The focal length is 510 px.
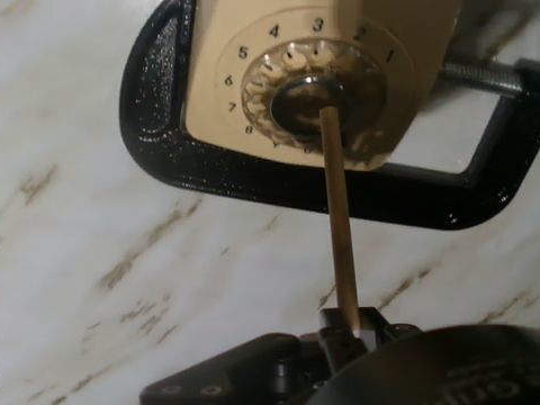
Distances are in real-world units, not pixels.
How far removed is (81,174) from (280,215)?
155 millimetres

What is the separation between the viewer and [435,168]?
392mm

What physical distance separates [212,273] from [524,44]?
0.290m

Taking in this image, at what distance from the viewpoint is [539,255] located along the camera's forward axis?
438mm

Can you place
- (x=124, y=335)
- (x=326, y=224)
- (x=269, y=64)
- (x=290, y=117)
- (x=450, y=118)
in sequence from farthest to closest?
(x=124, y=335), (x=326, y=224), (x=450, y=118), (x=290, y=117), (x=269, y=64)

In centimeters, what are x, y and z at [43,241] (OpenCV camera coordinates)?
(-18.2, 3.1, 40.6)

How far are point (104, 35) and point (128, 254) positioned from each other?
6.85 inches

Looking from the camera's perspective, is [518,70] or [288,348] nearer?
[288,348]

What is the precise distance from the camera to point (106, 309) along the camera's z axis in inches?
17.45

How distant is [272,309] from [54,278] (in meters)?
0.188

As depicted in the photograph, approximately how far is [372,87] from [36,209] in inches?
10.77

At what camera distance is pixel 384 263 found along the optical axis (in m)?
0.434

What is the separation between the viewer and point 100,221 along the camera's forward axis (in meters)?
0.400

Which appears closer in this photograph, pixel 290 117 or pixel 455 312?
pixel 290 117

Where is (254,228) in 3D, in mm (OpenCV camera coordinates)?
(-12, 21, 410)

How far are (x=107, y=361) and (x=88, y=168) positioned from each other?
0.199 m

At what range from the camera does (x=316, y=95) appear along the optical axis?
0.872 ft

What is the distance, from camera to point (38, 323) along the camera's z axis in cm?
44.7

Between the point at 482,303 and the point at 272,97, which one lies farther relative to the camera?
the point at 482,303

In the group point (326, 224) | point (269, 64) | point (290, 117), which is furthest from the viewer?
point (326, 224)

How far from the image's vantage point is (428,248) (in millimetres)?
428

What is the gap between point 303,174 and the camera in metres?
0.381

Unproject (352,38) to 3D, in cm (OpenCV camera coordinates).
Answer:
(4.0, -7.9, 24.7)
